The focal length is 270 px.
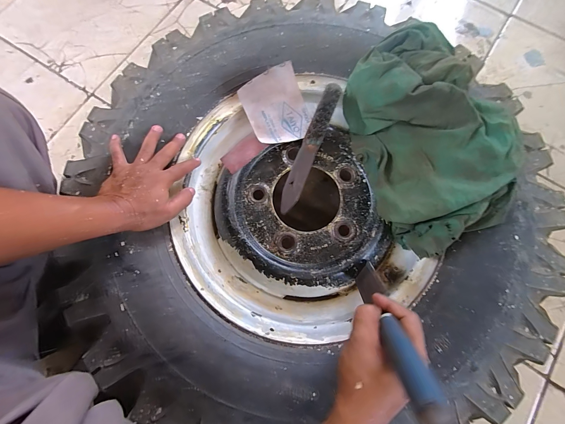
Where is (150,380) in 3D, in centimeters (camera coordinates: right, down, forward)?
(-17.1, 21.8, 34.4)

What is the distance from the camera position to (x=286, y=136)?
46.1cm

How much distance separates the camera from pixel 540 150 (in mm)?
428

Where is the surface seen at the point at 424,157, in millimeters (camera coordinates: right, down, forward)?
(217, -83, 407)

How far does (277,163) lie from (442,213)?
0.879 ft

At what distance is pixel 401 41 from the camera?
0.40m

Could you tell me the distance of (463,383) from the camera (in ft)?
1.10

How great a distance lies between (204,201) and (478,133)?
0.44 m

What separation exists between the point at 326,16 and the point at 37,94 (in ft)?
2.45

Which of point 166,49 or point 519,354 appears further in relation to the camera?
point 166,49

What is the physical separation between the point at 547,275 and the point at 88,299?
0.65 m

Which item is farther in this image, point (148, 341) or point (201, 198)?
point (201, 198)

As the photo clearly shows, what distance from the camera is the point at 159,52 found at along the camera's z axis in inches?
18.81

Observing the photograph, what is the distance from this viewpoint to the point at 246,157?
448 mm

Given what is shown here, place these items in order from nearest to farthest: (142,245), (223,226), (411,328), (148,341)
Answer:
(411,328) → (148,341) → (142,245) → (223,226)

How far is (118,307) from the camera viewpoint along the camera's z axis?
0.36 metres

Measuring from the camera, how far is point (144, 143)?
0.41 metres

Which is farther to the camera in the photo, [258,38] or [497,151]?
[258,38]

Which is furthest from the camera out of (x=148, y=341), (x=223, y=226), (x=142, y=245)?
(x=223, y=226)

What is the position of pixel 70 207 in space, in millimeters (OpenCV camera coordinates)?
(-234, -5, 294)

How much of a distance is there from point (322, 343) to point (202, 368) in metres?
0.16

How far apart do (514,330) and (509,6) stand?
0.90m

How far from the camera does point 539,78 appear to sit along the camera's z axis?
2.257ft
